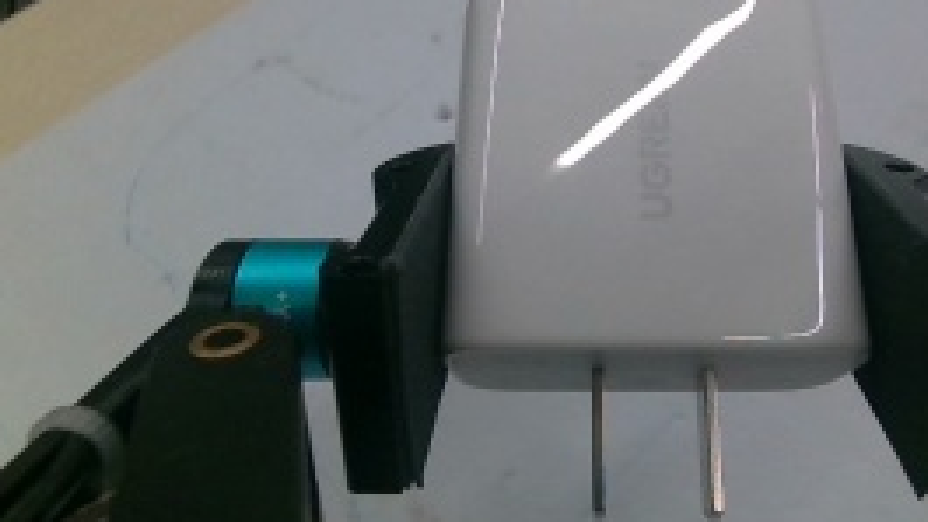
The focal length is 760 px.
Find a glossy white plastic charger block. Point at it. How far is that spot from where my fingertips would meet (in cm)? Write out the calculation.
Where the fingertips would meet: pixel (643, 239), depth ≈ 11.2 cm
Glossy white plastic charger block: pixel (653, 257), depth ≈ 9.1 cm
Forward = object depth - fingertip depth = 9.1 - 11.2 = -2.1 cm
Right of the fingertips ≈ -0.1 cm
Down from the fingertips ≈ 0.1 cm
Total distance = sqrt(forward^2 + right^2 + down^2) = sqrt((-2.1)^2 + (-0.1)^2 + 0.1^2) = 2.1 cm
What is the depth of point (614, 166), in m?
0.10
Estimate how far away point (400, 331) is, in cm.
7.7
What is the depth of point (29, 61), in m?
0.27
